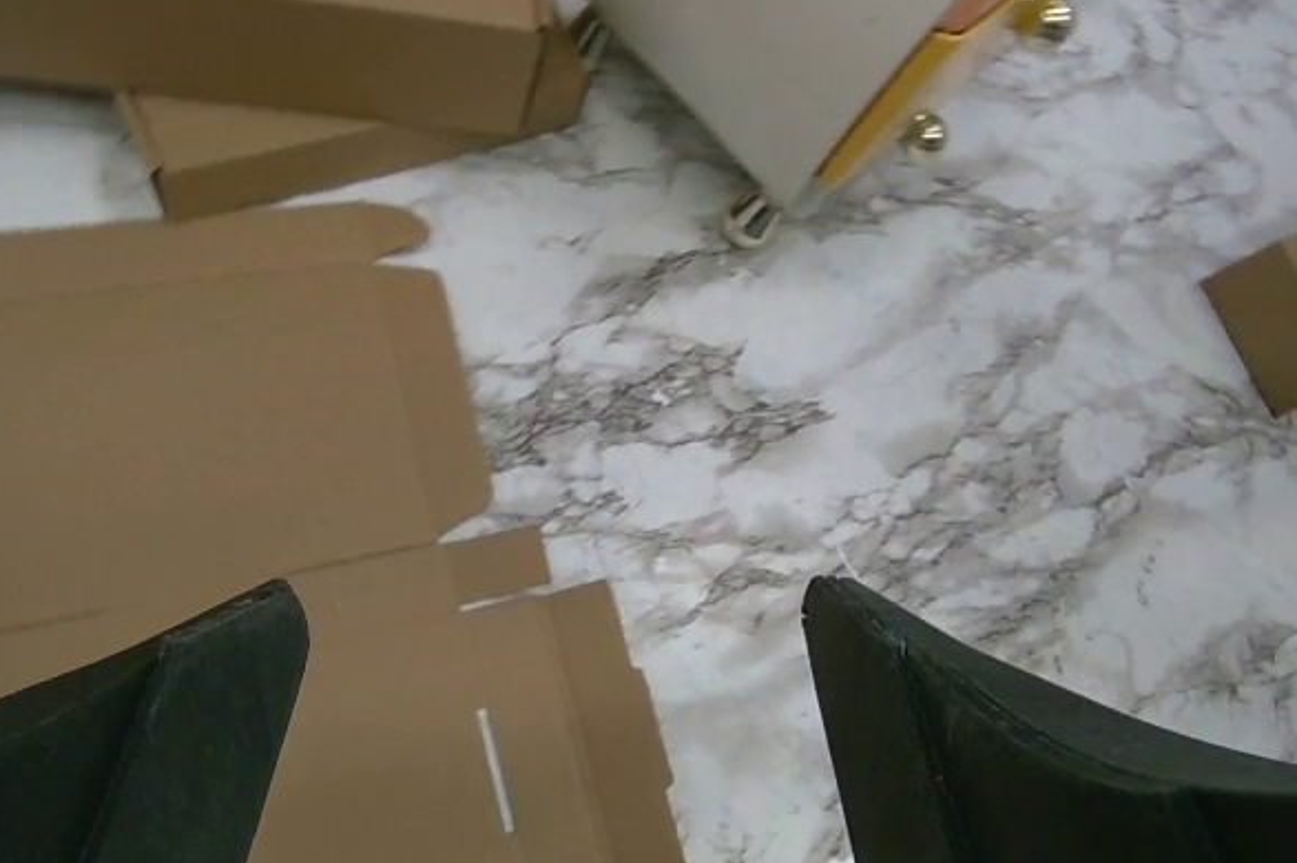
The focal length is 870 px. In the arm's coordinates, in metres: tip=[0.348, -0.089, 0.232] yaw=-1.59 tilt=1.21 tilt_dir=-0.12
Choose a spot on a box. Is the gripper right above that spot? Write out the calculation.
Box: pixel (423, 36)
Going straight down, the gripper lands at: (427, 702)
Gap right in the image ≈ -0.025 m
Gap up in the image ≈ 0.240 m
Image right, in the arm's axes = (cos(yaw), sin(yaw)) = (cos(-1.59), sin(-1.59)) = (-0.019, -1.000)
Image up, in the arm's axes = (-sin(yaw), cos(yaw)) = (1.000, -0.019)
Move = gap right × image right + gap up × image up = -0.025 × (-0.019, -1.000) + 0.240 × (1.000, -0.019) = (0.240, 0.020) m
Goal = tip + move = (0.348, -0.089) + (0.240, 0.020) = (0.588, -0.069) m
Length of the move = √(0.240² + 0.020²) = 0.241 m
Lined up (within 0.02 m)? 0.241 ≥ 0.02, so no
